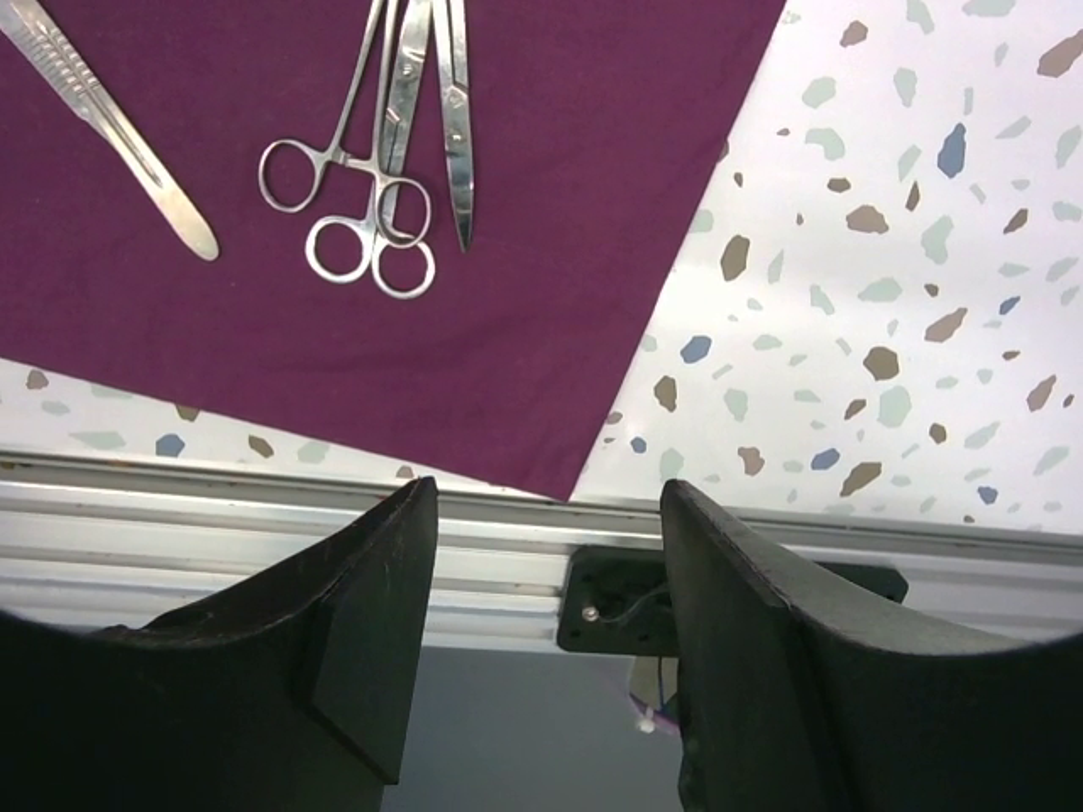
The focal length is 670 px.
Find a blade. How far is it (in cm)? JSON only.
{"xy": [449, 58], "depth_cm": 25.2}
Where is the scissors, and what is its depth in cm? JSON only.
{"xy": [396, 97], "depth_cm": 25.7}
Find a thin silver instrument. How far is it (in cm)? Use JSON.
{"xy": [114, 127], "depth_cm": 25.5}
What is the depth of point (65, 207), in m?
0.266
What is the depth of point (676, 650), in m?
0.388
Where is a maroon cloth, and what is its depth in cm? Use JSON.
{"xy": [606, 100], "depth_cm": 26.5}
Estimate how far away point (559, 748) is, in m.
0.432
